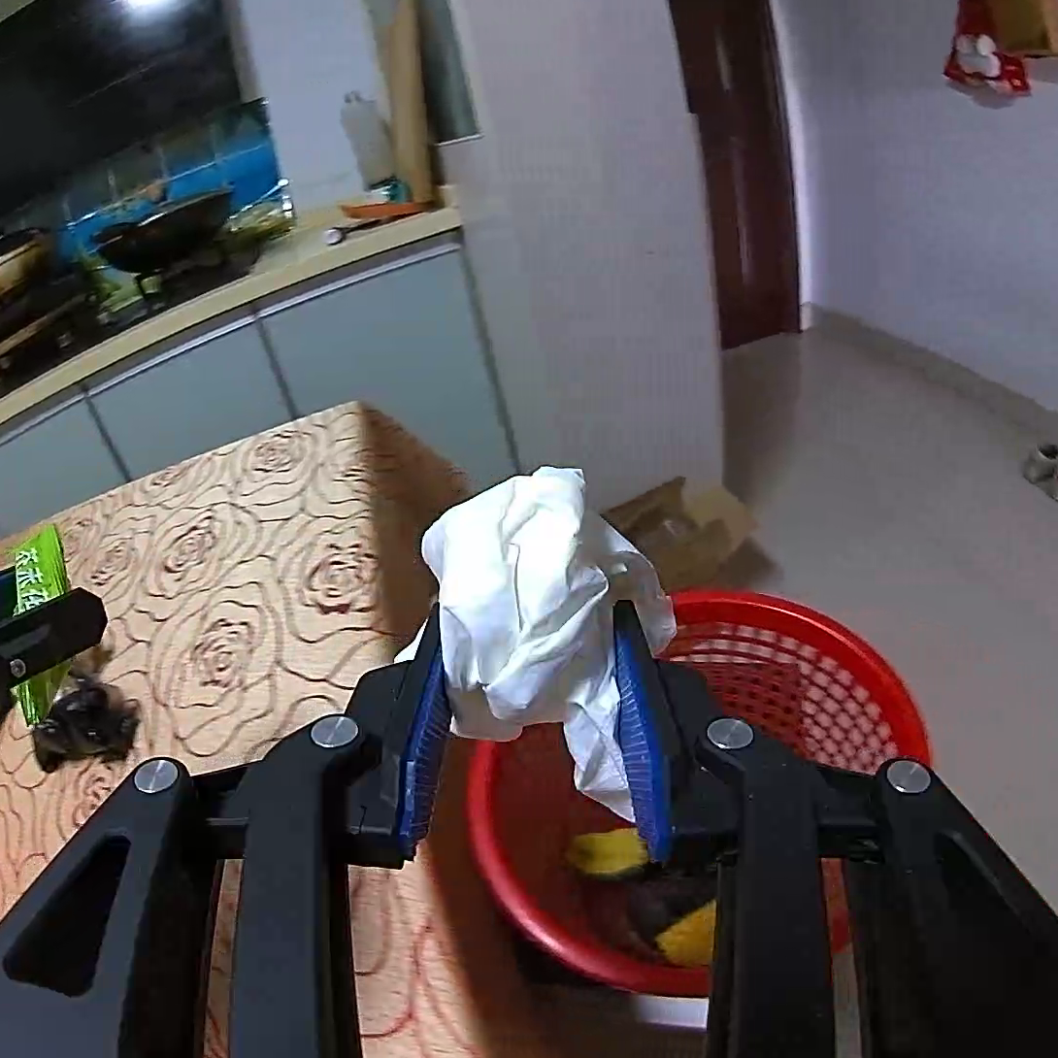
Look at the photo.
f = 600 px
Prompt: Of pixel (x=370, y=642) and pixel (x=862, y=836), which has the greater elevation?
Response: pixel (x=862, y=836)

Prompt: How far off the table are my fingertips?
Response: roughly 5.2 inches

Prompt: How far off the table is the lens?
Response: roughly 9.2 inches

